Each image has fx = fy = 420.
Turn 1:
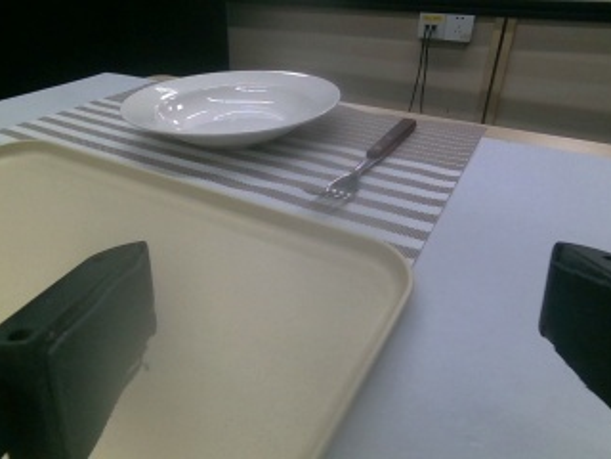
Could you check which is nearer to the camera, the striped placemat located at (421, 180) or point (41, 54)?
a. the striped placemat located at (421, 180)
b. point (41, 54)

a.

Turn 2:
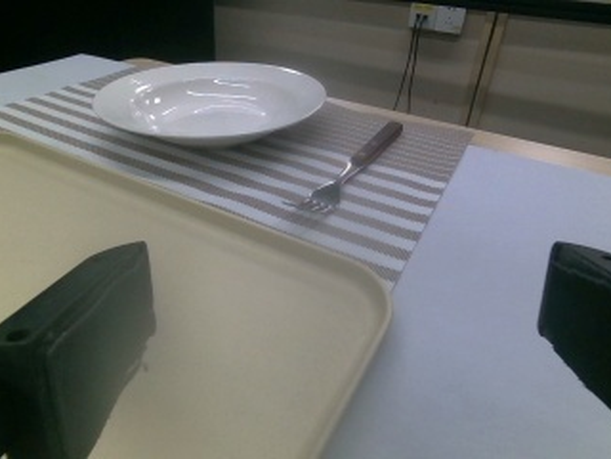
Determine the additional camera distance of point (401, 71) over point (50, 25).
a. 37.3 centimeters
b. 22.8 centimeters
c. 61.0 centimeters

c.

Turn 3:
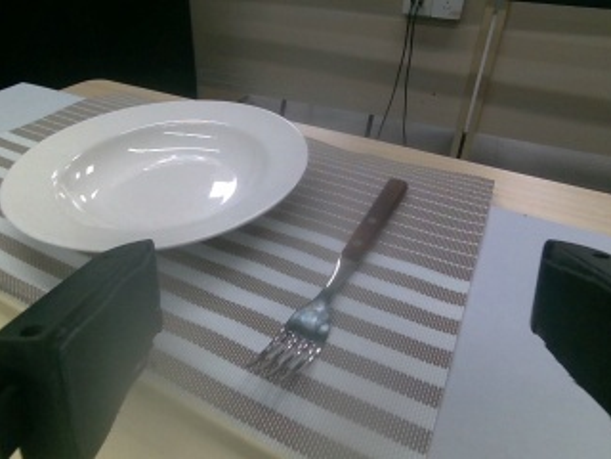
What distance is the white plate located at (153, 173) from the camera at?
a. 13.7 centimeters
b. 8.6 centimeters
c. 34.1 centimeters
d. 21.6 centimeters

c.

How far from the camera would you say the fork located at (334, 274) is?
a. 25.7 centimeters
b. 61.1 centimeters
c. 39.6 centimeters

a.

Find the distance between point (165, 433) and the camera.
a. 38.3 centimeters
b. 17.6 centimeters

b.

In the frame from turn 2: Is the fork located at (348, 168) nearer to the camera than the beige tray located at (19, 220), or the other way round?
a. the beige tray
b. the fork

a.

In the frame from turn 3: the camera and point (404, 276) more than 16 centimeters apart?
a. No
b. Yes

b.

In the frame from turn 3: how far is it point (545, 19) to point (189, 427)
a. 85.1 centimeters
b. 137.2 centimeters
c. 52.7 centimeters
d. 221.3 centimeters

b.

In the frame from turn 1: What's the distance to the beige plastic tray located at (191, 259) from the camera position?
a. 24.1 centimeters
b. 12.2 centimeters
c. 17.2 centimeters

a.

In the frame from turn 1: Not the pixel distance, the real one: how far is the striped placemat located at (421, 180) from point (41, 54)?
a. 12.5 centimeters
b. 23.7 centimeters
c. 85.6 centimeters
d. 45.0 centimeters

c.

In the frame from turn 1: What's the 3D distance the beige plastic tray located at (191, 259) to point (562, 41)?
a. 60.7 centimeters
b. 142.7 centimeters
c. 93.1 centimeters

b.

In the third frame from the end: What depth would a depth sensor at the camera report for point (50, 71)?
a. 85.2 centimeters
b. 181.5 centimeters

a.

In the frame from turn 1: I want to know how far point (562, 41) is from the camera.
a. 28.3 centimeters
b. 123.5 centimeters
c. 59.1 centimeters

b.

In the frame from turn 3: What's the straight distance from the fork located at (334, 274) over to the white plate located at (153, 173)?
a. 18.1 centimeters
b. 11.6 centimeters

a.

